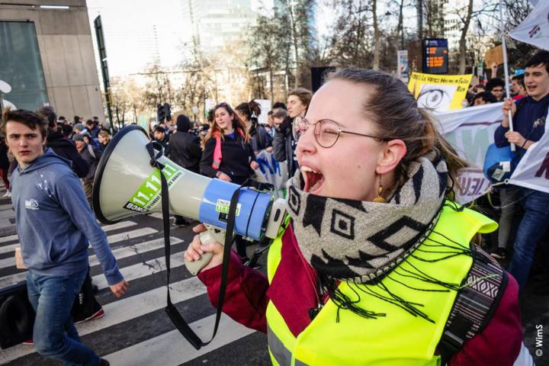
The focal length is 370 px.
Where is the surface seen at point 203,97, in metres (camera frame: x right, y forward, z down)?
(-8.47, 43.44, -10.10)

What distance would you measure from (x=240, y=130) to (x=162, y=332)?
2.54 m

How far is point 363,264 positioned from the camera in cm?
102

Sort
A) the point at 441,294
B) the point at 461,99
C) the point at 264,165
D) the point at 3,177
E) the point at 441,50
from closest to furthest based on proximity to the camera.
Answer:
the point at 441,294
the point at 461,99
the point at 264,165
the point at 3,177
the point at 441,50

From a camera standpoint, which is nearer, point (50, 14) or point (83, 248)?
point (83, 248)

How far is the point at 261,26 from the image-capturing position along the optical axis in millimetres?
31219

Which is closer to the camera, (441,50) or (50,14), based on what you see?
(441,50)

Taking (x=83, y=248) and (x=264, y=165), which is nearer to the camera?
(x=83, y=248)

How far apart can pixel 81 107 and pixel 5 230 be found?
64.2 ft

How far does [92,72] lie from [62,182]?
85.0 feet

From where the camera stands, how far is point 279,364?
1174 millimetres

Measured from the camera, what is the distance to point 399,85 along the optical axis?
1.23 m

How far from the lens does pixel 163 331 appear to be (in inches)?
130

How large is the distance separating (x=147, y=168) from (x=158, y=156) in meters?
0.09

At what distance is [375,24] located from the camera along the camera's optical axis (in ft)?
71.8

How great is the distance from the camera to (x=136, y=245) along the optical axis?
568cm

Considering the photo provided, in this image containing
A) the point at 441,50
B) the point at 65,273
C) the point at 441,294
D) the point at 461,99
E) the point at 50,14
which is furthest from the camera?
the point at 50,14

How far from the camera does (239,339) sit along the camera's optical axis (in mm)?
3076

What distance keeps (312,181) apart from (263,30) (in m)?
32.5

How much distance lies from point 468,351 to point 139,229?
6403 millimetres

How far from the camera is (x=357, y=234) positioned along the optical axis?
102cm

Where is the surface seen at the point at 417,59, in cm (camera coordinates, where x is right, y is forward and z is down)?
(1061, 2714, -919)

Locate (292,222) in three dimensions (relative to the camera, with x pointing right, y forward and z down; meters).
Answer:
(0.07, 1.33, 0.14)
